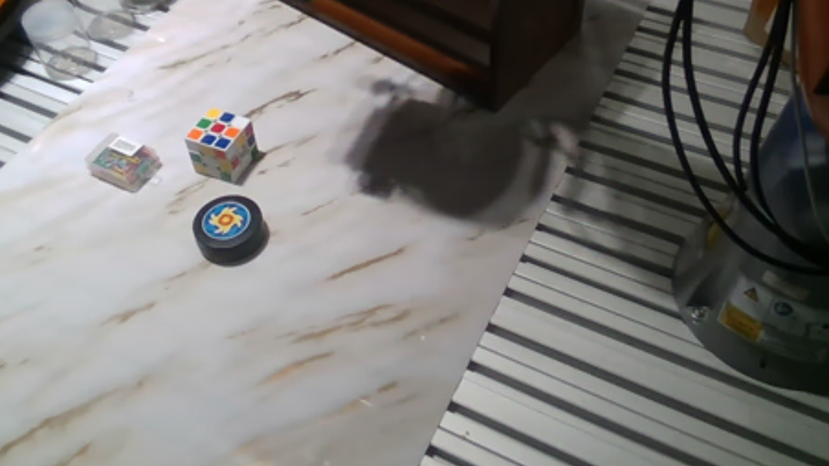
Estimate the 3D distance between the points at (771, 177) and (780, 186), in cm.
1.1
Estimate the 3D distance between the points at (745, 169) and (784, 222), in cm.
5.9
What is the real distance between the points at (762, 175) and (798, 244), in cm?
6.3
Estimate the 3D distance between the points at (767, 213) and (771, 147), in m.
0.055
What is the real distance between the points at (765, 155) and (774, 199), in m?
0.039
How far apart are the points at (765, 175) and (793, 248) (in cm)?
6.2
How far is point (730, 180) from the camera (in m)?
0.732
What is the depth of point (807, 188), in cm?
66.8
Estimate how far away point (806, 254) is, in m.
0.670
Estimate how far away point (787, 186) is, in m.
0.676
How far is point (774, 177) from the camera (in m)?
0.685
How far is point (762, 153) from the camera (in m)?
0.700
